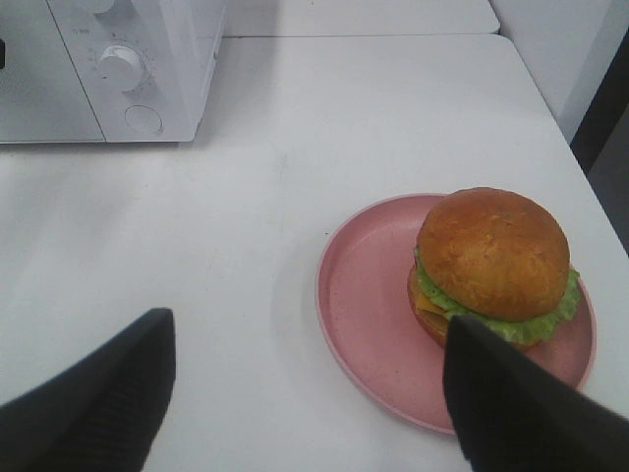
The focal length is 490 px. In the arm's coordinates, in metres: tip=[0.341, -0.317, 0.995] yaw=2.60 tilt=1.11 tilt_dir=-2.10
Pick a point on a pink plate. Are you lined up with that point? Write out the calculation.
Pink plate: pixel (364, 296)
Going straight down, the gripper lands: below the picture
Offset right in the picture ~ 0.043 m
Offset up in the picture ~ 0.166 m
Picture right, in the arm's axes = (cos(yaw), sin(yaw)) = (cos(2.60), sin(2.60)) = (-0.857, 0.516)
Picture up, in the arm's axes = (-sin(yaw), cos(yaw)) = (-0.516, -0.857)
Move = offset right * picture right + offset up * picture up = 0.043 * (-0.857, 0.516) + 0.166 * (-0.516, -0.857) = (-0.123, -0.120) m
Target = tip + move = (0.341, -0.317) + (-0.123, -0.120) = (0.218, -0.437) m
Length of the move = sqrt((-0.123)**2 + (-0.120)**2) = 0.172 m
Lined up (within 0.02 m)? 0.172 >= 0.02, so no
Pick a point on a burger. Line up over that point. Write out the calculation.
Burger: pixel (491, 266)
Going straight down, the gripper lands: below the picture
Offset right in the picture ~ 0.117 m
Offset up in the picture ~ 0.133 m
Picture right, in the arm's axes = (cos(yaw), sin(yaw)) = (cos(2.60), sin(2.60)) = (-0.857, 0.516)
Picture up, in the arm's axes = (-sin(yaw), cos(yaw)) = (-0.516, -0.857)
Move = offset right * picture right + offset up * picture up = 0.117 * (-0.857, 0.516) + 0.133 * (-0.516, -0.857) = (-0.169, -0.054) m
Target = tip + move = (0.341, -0.317) + (-0.169, -0.054) = (0.172, -0.371) m
Length of the move = sqrt((-0.169)**2 + (-0.054)**2) = 0.177 m
Lined up before moving (within 0.02 m)? 0.177 >= 0.02, so no
